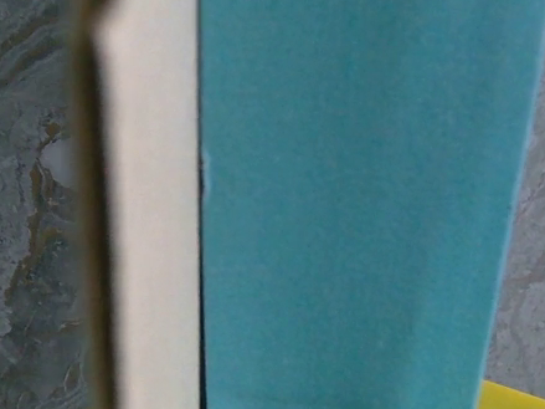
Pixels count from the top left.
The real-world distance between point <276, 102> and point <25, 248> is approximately 177 millimeters.
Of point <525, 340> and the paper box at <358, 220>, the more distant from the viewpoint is point <525, 340>.
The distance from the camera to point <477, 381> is 57 millimeters.
